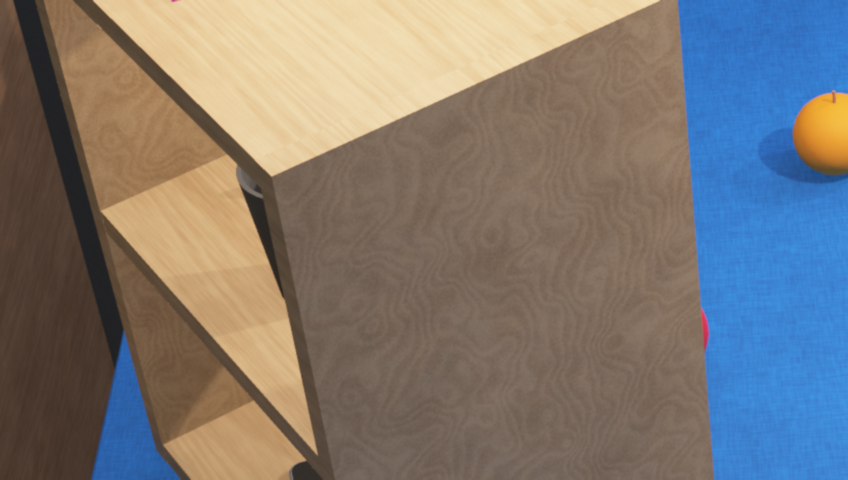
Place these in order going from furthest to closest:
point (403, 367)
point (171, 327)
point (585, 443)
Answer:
point (171, 327) → point (585, 443) → point (403, 367)

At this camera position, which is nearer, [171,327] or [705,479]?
[705,479]

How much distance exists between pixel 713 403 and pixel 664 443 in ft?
0.67

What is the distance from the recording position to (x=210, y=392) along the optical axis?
5.423 ft

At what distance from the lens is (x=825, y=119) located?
1.79 meters

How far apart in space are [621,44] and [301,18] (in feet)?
0.57

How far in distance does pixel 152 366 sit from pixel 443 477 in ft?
1.06

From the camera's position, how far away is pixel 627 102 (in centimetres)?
128.9

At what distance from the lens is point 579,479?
141.9 centimetres

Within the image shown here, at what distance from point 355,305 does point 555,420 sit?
0.593ft

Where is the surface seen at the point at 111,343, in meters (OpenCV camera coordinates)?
(-0.403, 0.133, 3.120)

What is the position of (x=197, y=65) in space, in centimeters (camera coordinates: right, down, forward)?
(-11.9, -9.2, 127.4)

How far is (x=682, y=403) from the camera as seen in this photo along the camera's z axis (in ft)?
4.71

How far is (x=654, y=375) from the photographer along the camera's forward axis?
4.623 ft

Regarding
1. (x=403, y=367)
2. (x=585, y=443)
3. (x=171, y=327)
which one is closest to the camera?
(x=403, y=367)

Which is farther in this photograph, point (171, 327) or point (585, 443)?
point (171, 327)

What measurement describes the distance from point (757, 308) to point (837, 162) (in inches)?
5.86

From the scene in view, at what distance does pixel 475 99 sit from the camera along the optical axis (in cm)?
123.2

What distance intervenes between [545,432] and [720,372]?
31.2 cm

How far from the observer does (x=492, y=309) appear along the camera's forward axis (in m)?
1.31

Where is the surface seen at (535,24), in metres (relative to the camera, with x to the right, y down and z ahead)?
(0.058, -0.112, 1.264)

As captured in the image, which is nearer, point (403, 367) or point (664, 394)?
point (403, 367)

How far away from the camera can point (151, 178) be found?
1538mm
